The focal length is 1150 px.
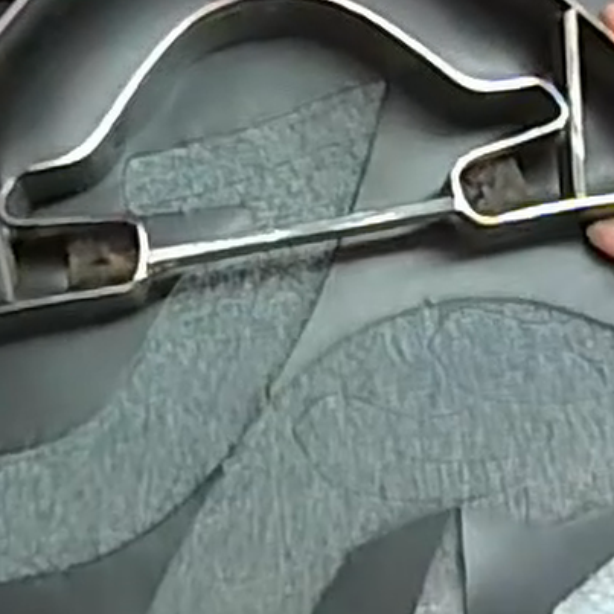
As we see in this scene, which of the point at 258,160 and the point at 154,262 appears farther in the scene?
the point at 258,160

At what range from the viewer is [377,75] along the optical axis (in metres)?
0.365

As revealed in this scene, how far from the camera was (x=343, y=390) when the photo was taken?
0.348 metres

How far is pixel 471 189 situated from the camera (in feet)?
1.114

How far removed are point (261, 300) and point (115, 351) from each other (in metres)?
0.046

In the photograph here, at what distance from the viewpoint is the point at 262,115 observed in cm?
36.1

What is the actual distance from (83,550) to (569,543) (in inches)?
5.61

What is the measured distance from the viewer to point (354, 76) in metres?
0.364

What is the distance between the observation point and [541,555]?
13.31 inches

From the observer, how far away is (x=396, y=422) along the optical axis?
34.7 centimetres

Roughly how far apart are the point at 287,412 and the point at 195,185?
2.96 inches

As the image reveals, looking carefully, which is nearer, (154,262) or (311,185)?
(154,262)

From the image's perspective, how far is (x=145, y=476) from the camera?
341 mm

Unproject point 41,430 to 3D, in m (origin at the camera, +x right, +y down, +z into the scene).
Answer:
(-0.078, 0.036, 0.342)

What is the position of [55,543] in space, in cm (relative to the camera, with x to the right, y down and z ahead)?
(-7.2, 6.8, 33.6)

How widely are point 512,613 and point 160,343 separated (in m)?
0.131

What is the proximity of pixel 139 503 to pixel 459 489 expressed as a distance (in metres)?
0.095

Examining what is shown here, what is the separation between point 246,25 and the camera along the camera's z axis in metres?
0.364

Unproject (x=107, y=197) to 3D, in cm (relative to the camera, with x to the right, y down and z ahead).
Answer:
(-6.1, -3.3, 35.3)

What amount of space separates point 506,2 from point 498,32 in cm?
1.1
